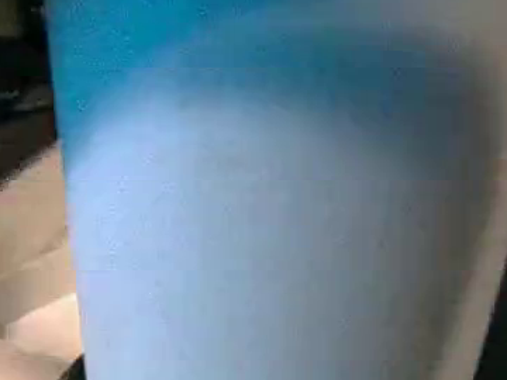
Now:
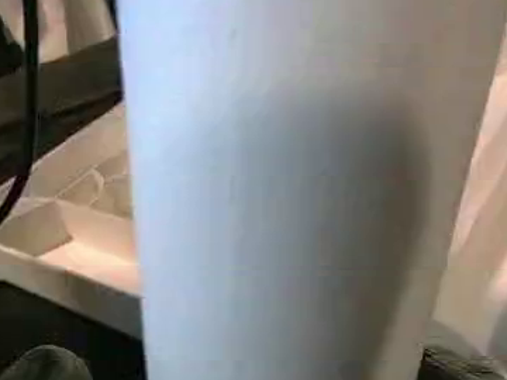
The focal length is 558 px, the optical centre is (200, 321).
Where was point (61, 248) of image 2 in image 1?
out of view
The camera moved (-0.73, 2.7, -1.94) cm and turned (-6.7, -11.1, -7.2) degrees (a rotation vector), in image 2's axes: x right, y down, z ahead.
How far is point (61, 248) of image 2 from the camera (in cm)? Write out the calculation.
Match in image 1: out of view, so can't triangulate
Depth ≈ 37.8 cm
